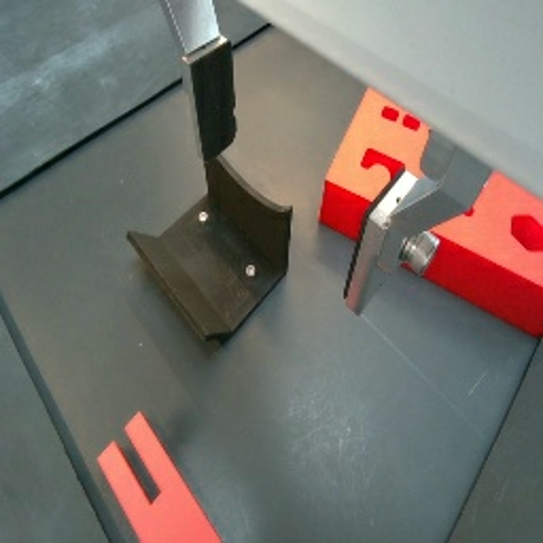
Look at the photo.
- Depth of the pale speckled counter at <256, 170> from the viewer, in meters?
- no pale speckled counter visible
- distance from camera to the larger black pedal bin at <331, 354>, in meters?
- not in frame
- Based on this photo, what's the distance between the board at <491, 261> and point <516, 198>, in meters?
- 0.074 m
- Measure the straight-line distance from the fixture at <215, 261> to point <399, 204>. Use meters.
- 0.255 m
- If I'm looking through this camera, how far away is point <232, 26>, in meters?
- 0.522 m
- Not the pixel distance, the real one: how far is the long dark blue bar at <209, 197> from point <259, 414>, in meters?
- long dark blue bar not found
